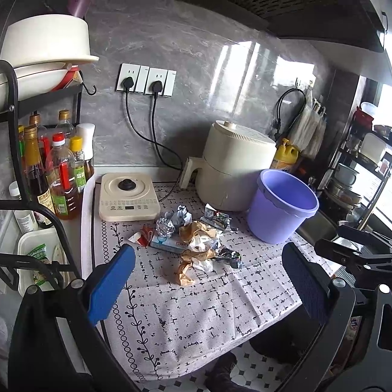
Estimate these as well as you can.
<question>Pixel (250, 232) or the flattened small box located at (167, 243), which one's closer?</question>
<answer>flattened small box located at (167, 243)</answer>
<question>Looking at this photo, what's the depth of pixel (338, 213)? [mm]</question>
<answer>722</answer>
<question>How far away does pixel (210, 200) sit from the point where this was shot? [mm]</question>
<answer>589</answer>
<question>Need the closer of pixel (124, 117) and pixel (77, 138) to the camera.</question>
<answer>pixel (77, 138)</answer>
